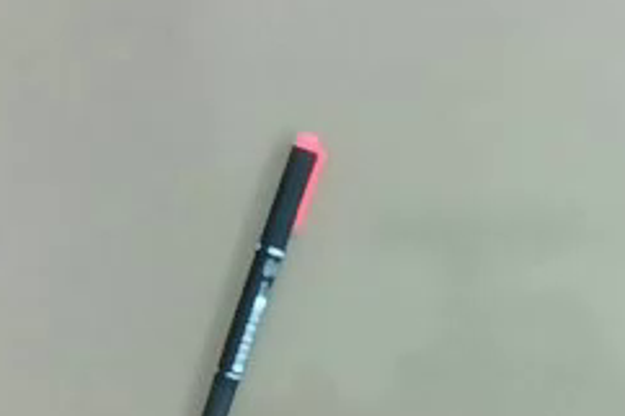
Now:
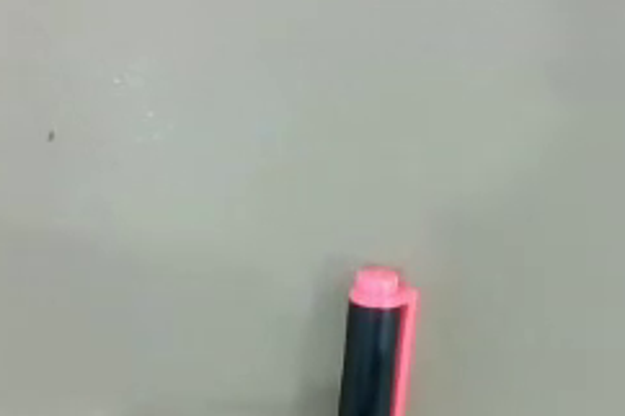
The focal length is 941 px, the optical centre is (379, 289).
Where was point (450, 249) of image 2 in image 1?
[346, 137]
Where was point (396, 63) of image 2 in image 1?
[342, 45]
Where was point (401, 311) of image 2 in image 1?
[312, 156]
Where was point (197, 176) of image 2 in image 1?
[236, 71]
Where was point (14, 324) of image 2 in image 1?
[119, 119]
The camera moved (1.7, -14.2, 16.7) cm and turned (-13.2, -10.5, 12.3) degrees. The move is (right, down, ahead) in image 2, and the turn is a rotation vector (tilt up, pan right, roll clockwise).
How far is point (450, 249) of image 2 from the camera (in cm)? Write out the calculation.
Match in image 1: (346, 137)
Lens distortion: small
With the camera's turn undone = (346, 137) rotated by (13.2, 10.5, -12.3) degrees = (464, -107)
Parallax in y = -107 - 249 = -356 px
Pixels from centre = -107 - 289 = -396 px
Depth = (focal length · move down - pixels from centre · move ahead) / parallax = (941 · (-14.2) - (-396) · 16.7) / (-356) = (-13362.2 - (-6613.2)) / (-356) = -6749 / (-356) = 19.0 cm
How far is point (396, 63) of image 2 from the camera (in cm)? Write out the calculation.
Match in image 1: (342, 45)
Lens distortion: small
With the camera's turn undone = (342, 45) rotated by (13.2, 10.5, -12.3) degrees = (438, -210)
Parallax in y = -210 - 63 = -273 px
Pixels from centre = -210 - 289 = -499 px
Depth = (focal length · move down - pixels from centre · move ahead) / parallax = (941 · (-14.2) - (-499) · 16.7) / (-273) = (-13362.2 - (-8333.3)) / (-273) = -5028.9 / (-273) = 18.4 cm
